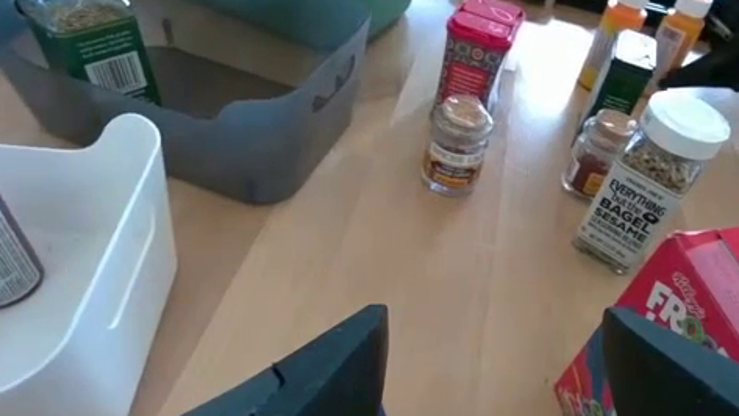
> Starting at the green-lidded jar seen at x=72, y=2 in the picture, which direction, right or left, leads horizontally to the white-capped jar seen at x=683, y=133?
Right
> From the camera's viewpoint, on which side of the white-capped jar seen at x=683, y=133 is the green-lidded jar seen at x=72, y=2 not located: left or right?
Right
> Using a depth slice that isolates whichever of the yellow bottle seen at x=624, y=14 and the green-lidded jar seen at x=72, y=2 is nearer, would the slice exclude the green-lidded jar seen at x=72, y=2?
No
